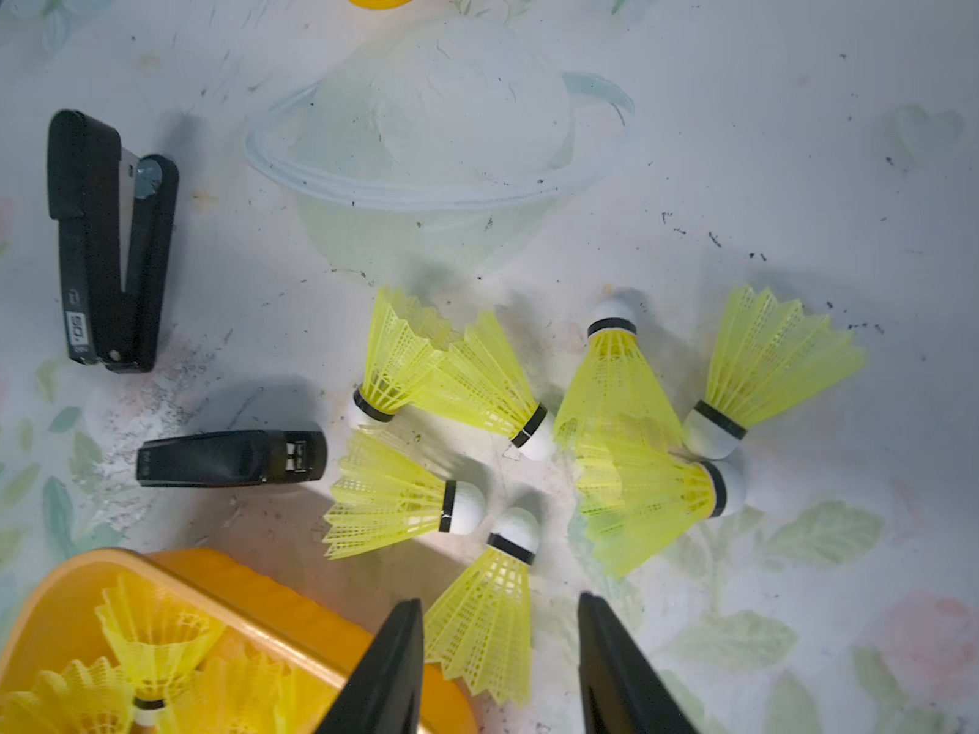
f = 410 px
Query: Dragging the mouse pointer from the shuttlecock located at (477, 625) to the black stapler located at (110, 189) in this image, which way would it move, right or left?
Result: left
Query: If the box drawn around the black stapler is expanded until it covers the shuttlecock too, which vertical edge of the box stays where it was, the left or right one?
Result: left
Query: When handing tools across in bottom-to-top image order, which of the shuttlecock or the black stapler passes over first?
Result: the shuttlecock
